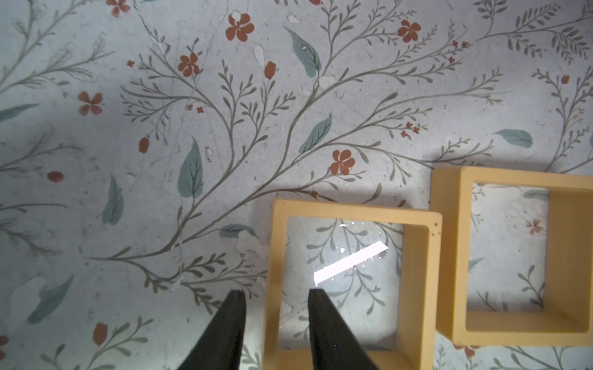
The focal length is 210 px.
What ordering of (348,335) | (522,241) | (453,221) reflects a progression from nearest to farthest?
(348,335) → (453,221) → (522,241)

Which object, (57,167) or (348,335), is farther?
(57,167)

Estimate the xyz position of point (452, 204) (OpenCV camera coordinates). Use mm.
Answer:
(94, 11, 113)

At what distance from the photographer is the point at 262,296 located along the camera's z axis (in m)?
0.120

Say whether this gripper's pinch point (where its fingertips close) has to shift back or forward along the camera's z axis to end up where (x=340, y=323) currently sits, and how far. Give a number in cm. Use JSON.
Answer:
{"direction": "back", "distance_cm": 2.5}

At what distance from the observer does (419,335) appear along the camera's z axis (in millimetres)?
110

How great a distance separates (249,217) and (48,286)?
0.378 feet

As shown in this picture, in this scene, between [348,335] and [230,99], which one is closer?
[348,335]

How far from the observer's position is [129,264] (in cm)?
11.7

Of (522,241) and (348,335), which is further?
(522,241)

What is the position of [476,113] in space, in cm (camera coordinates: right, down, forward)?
(12.5, -4.2, 13.3)

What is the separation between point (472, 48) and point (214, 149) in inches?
6.89

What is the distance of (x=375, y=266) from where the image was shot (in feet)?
0.411

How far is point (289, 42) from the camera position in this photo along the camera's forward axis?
0.126 m

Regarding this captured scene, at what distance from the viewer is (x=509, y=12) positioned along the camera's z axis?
5.36 inches

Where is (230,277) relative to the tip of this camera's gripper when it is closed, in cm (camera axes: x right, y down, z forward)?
(-3.0, 0.1, 2.4)

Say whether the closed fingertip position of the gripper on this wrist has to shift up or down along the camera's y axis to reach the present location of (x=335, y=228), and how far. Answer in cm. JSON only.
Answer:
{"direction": "up", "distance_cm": 2.5}

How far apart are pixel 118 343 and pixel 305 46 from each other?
194mm

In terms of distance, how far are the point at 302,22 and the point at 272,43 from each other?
0.023 m

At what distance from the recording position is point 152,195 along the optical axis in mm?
119

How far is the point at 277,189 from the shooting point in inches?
4.86

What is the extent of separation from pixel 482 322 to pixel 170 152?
0.660 ft

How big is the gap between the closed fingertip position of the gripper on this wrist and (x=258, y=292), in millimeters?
30

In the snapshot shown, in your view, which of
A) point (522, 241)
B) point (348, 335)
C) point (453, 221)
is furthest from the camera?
point (522, 241)

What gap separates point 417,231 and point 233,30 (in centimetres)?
15.3

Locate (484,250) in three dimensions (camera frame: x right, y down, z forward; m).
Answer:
(0.128, 0.040, 0.131)

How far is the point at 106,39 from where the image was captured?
0.119 meters
